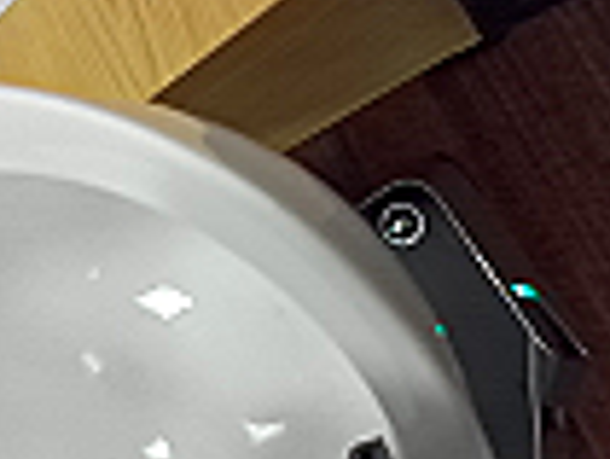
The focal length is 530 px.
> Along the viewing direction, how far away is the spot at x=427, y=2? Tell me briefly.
In camera coordinates, the spot at x=427, y=2 has a depth of 0.193 m.
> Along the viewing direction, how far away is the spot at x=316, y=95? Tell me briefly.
In camera coordinates, the spot at x=316, y=95 has a depth of 0.237 m.
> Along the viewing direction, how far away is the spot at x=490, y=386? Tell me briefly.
In camera coordinates, the spot at x=490, y=386 has a depth of 0.604 m.
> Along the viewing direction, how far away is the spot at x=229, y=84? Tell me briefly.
In camera coordinates, the spot at x=229, y=84 has a depth of 0.194 m.
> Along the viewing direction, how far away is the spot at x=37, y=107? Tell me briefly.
In camera coordinates, the spot at x=37, y=107 has a depth of 0.116 m.
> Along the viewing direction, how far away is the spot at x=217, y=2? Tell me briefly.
In camera coordinates, the spot at x=217, y=2 has a depth of 0.164 m.
